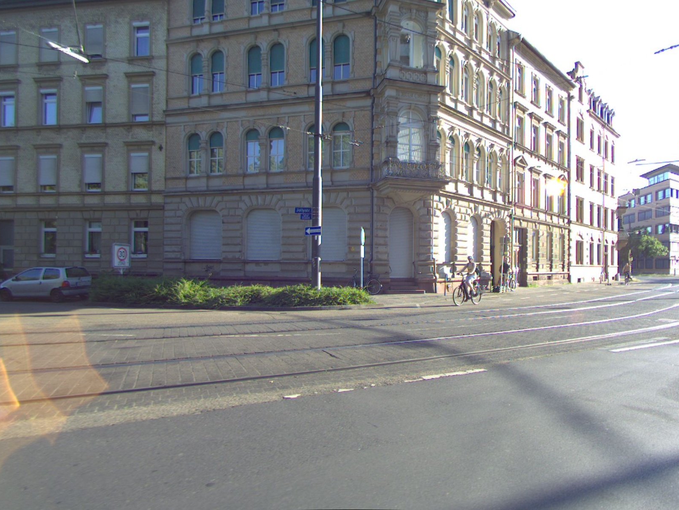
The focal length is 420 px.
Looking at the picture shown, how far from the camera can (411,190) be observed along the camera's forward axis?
739 inches

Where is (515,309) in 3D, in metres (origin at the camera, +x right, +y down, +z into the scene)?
(6.04, 1.79, 14.11)

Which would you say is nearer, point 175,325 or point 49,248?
point 175,325

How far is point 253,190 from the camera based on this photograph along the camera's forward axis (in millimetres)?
21383

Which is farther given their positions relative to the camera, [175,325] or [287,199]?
[287,199]

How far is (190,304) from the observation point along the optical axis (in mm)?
15091

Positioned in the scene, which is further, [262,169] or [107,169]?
[107,169]

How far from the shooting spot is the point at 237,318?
1146 centimetres

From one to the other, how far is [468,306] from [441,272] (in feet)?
21.7

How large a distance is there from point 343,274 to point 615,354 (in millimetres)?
14125

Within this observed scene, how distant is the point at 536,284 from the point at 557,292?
5.90 m

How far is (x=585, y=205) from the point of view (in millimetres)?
38071

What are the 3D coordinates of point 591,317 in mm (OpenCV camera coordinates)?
(7362, 1752, 11900)

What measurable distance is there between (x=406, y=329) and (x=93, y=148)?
2198cm

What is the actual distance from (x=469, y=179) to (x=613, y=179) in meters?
31.1

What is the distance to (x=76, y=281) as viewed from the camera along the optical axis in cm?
1751

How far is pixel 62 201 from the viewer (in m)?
24.1

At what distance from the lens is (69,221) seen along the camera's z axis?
2399 centimetres

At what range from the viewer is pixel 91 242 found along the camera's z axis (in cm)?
2456

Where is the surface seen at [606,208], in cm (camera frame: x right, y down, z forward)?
(2804, -466, 4284)

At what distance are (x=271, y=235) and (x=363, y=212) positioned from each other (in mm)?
4973

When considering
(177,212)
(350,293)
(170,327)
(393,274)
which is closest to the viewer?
(170,327)

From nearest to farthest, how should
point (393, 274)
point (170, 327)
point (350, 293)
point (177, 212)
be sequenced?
point (170, 327) < point (350, 293) < point (393, 274) < point (177, 212)
